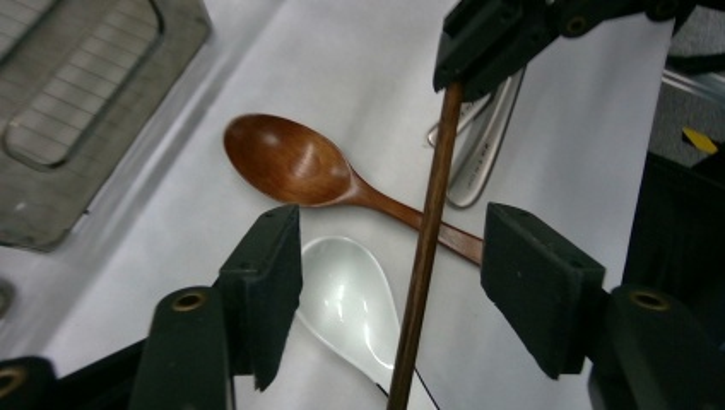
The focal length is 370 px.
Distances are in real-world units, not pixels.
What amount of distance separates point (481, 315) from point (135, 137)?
7.74 inches

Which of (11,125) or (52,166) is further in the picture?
(52,166)

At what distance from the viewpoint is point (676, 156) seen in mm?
957

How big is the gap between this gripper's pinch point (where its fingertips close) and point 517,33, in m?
0.079

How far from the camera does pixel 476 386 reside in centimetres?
17.4

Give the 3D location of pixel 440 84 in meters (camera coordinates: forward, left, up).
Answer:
(0.141, -0.030, 0.046)

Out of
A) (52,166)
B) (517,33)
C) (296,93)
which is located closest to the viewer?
(517,33)

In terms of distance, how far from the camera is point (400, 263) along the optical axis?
187 millimetres

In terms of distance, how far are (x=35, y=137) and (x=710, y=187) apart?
1.442ft

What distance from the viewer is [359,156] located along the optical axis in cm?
20.2

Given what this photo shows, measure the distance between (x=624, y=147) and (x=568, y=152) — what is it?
37 mm

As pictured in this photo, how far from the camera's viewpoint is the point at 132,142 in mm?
189

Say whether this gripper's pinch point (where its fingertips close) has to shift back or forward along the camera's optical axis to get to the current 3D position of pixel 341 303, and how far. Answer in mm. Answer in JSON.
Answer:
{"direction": "forward", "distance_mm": 55}

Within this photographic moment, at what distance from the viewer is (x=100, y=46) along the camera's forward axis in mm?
146

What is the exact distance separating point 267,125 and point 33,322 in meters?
0.136

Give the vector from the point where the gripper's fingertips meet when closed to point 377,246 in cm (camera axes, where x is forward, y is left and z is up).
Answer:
(7.5, 0.2, -1.4)

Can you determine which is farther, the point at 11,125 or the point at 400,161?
the point at 400,161

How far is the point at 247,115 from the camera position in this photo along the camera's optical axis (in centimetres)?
18.2

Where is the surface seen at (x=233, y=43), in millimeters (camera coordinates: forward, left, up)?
(214, 75, 94)

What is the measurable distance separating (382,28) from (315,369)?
0.197 meters

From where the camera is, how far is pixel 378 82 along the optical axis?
8.53 inches

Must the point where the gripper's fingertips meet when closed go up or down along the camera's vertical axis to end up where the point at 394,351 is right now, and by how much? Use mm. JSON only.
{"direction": "down", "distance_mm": 57}

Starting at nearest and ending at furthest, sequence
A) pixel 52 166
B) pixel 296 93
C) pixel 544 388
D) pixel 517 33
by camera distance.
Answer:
pixel 517 33 < pixel 52 166 < pixel 544 388 < pixel 296 93

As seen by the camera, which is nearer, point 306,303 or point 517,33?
point 517,33

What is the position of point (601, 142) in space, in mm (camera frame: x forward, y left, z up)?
(219, -142, 38)

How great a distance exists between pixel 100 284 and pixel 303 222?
0.098m

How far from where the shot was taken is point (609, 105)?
22.8cm
